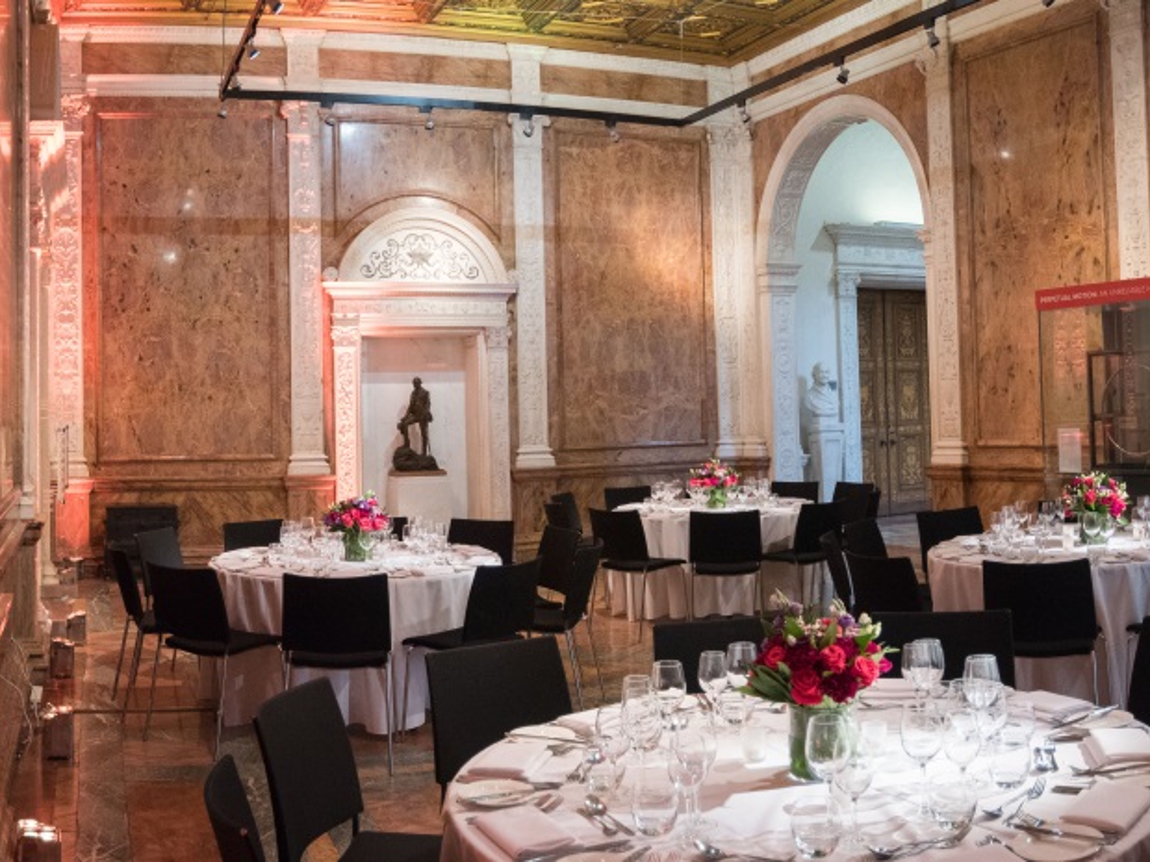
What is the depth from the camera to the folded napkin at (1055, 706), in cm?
312.3
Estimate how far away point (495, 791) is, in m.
2.52
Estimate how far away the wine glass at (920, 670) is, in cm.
279.3
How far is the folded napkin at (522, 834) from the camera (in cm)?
229.3
